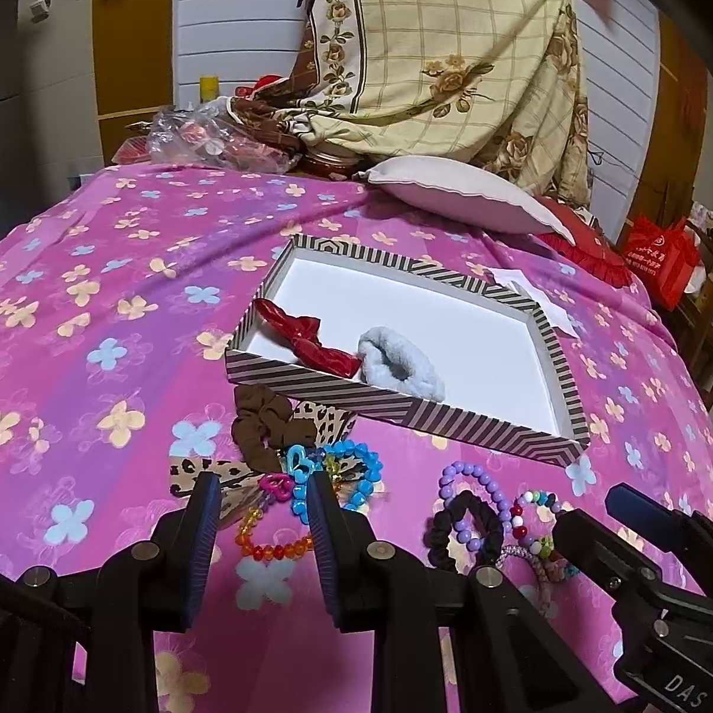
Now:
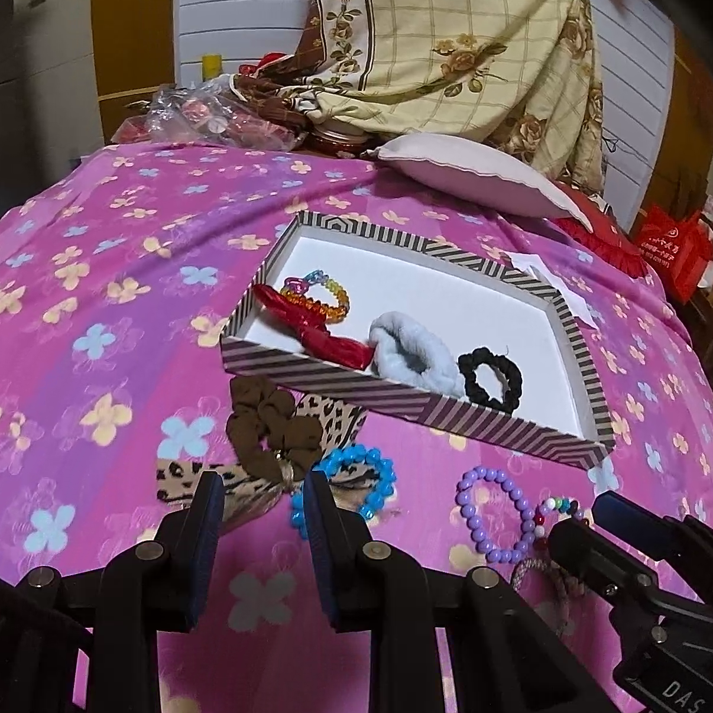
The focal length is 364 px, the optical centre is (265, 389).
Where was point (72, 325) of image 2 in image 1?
[84, 339]
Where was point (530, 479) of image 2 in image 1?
[509, 475]
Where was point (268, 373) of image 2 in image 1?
[268, 383]
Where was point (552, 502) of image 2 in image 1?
[530, 495]
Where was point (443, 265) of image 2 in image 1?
[428, 282]
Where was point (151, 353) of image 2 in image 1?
[160, 365]
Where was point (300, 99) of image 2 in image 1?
[294, 121]
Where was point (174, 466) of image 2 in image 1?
[186, 463]
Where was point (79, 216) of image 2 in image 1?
[85, 235]
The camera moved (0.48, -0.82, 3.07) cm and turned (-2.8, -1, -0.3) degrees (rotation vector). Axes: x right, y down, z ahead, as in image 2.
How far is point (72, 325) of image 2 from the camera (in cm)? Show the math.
In image 1: (84, 339)
Lens distortion: too large to triangulate
Estimated depth ~ 30.2 cm
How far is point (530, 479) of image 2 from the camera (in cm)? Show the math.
In image 1: (509, 475)
Lens distortion: too large to triangulate
Estimated depth ~ 21.7 cm
